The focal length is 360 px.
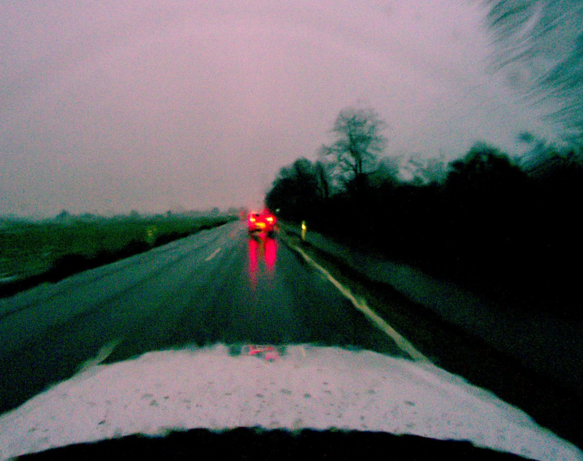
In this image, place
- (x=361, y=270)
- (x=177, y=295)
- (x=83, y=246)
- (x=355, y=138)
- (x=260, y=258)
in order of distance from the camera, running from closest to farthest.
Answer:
(x=177, y=295), (x=361, y=270), (x=260, y=258), (x=83, y=246), (x=355, y=138)

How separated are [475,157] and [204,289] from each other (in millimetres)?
52892

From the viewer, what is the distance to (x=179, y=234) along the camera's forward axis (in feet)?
93.2

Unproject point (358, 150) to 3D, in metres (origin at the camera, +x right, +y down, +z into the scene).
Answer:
(7.02, -8.44, 38.20)

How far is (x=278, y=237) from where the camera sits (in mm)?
22579

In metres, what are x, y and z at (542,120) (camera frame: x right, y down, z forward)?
(6.07, -2.67, 9.23)

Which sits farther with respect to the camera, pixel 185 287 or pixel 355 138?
pixel 355 138

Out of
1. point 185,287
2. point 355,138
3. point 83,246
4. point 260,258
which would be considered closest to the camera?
point 185,287

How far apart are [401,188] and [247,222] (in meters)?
27.9

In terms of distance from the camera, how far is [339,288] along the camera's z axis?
24.5ft

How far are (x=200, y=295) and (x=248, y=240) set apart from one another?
1564 centimetres

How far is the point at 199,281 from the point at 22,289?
14.8 ft

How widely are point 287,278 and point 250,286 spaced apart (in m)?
1.29

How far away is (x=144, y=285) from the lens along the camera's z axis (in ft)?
25.8

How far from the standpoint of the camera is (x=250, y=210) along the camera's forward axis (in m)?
22.5

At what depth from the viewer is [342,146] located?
121 feet

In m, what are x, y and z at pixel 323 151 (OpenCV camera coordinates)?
(3.39, -8.62, 39.16)

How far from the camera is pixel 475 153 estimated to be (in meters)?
51.4

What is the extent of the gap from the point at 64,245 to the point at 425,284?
34.4m

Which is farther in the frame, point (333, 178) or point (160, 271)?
point (333, 178)

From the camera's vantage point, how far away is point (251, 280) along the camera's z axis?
796 cm

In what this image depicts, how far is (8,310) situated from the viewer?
241 inches

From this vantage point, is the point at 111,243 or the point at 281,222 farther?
the point at 111,243
